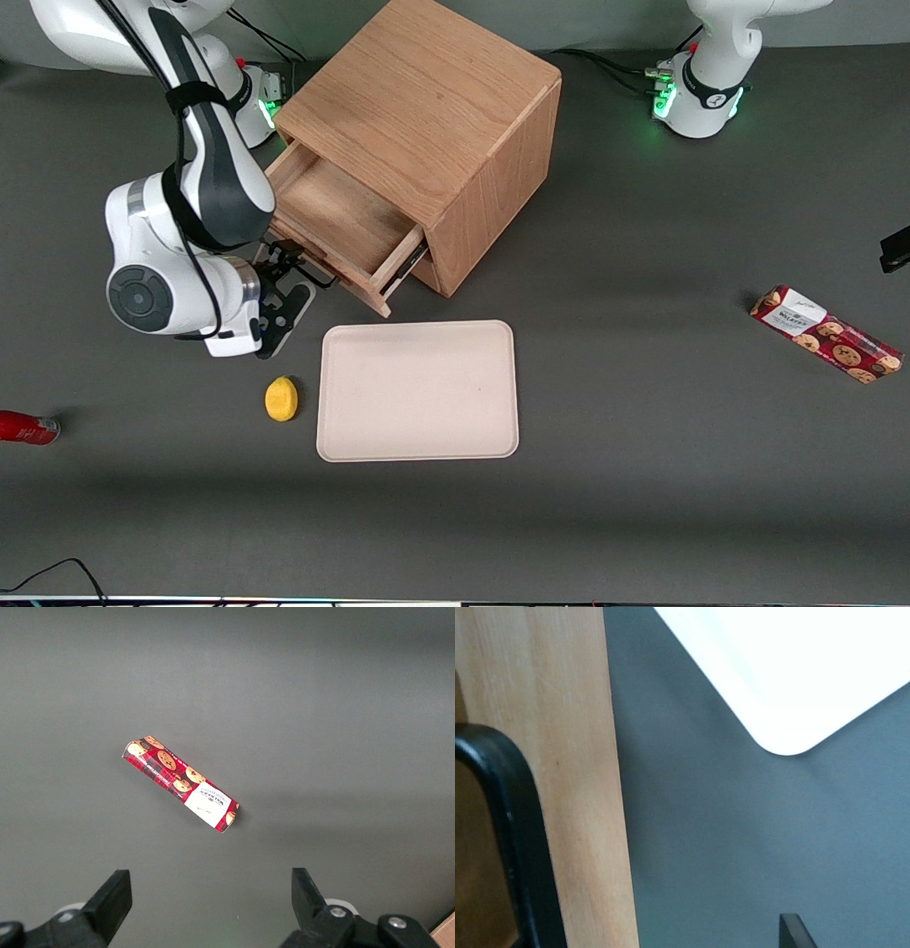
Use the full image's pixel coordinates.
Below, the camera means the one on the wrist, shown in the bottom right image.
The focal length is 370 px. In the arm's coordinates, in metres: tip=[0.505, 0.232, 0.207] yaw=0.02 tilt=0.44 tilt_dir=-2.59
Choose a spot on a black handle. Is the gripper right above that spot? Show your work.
Black handle: at (522, 841)
Spot straight below the gripper: (768, 771)
Gap right in the picture ≈ -0.020 m
Gap up in the picture ≈ 0.055 m, ignoring height (the point only appears below the landing spot because of the viewpoint)
Picture right, in the arm's axes = (cos(yaw), sin(yaw)) = (cos(0.02), sin(0.02)) = (1.000, 0.020)
Picture up, in the arm's axes = (-sin(yaw), cos(yaw)) = (-0.020, 1.000)
Move = gap right · picture right + gap up · picture up = -0.020 · (1.000, 0.020) + 0.055 · (-0.020, 1.000) = (-0.021, 0.055) m
New position = tip + move = (0.505, 0.232) + (-0.021, 0.055) = (0.484, 0.287) m
Length of the move = √((-0.021)² + 0.055²) = 0.059 m
Lined up (within 0.02 m)? 0.059 ≥ 0.02, so no
